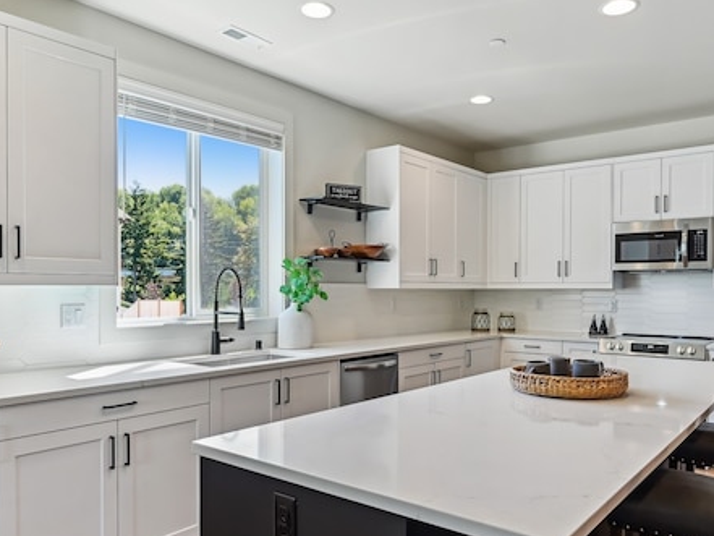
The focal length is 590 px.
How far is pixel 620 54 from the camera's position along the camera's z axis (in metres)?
3.45

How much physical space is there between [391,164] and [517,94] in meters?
1.03

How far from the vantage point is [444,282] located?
16.1 feet

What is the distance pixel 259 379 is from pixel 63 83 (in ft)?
5.28

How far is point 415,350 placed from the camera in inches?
163

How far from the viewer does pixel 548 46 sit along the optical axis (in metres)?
3.36

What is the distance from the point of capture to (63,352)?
2.86 meters

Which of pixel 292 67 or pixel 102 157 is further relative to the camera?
pixel 292 67

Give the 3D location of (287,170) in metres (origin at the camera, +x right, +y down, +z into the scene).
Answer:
(-0.46, -0.65, 4.04)

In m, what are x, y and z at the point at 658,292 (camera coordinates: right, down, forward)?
(2.51, 0.20, 4.84)

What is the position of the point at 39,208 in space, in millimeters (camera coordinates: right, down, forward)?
(-1302, -244, 2515)

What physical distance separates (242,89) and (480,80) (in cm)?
155

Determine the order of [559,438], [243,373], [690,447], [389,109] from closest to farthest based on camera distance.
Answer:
[559,438] → [690,447] → [243,373] → [389,109]

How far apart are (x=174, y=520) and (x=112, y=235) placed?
1.31m

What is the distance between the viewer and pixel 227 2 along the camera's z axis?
2.94 m

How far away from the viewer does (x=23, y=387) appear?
232cm

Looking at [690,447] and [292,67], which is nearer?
[690,447]

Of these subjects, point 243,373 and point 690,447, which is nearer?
point 690,447

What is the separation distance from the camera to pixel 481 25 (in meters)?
3.12

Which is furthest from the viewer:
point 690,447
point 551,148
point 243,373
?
point 551,148

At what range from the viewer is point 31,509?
223cm

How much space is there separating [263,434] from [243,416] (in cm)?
143

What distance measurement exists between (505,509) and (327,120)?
3685mm
